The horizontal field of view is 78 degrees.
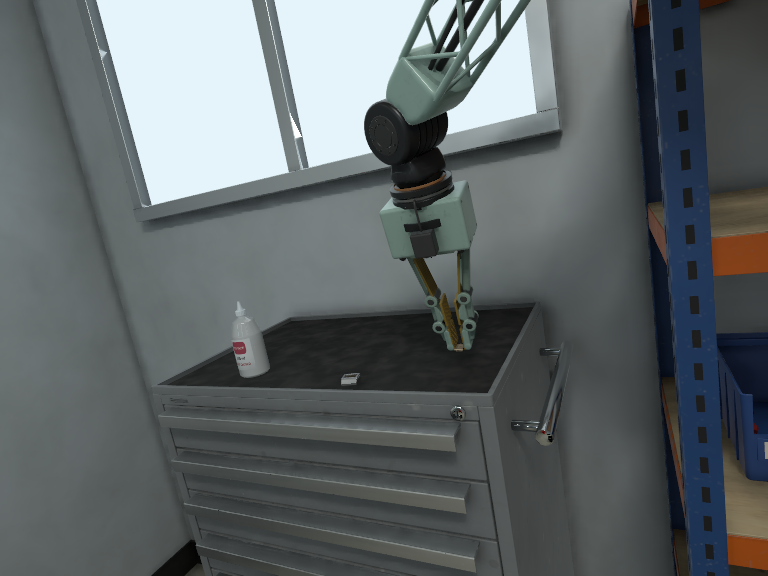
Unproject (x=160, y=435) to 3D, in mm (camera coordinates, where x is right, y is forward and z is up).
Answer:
(-830, 1751, -548)

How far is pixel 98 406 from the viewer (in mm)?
1558

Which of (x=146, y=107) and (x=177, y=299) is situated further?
(x=177, y=299)

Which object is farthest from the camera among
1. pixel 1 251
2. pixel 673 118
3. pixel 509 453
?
pixel 1 251

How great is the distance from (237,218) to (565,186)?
872 millimetres

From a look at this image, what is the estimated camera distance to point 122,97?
1405 mm

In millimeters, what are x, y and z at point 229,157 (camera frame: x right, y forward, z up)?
(-423, 1292, 357)

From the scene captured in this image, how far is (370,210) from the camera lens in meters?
1.152

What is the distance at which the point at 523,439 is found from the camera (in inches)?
30.09

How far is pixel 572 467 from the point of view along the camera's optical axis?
1093 mm

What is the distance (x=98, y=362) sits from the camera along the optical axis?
1.569 metres

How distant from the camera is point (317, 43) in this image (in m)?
1.100

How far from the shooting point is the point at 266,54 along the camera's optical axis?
3.688ft

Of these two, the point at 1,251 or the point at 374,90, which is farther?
the point at 1,251

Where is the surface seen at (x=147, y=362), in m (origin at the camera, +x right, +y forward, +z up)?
(-0.841, 1.677, -0.265)

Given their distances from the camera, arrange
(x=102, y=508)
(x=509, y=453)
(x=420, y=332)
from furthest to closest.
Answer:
(x=102, y=508) > (x=420, y=332) > (x=509, y=453)

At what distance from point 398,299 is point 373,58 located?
0.559m

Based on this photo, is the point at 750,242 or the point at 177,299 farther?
the point at 177,299

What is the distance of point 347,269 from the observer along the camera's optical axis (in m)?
1.223

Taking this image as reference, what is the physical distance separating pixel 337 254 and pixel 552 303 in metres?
0.540

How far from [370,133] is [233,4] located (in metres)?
0.819

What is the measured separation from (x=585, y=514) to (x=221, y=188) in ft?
4.028

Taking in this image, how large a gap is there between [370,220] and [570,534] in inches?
35.45
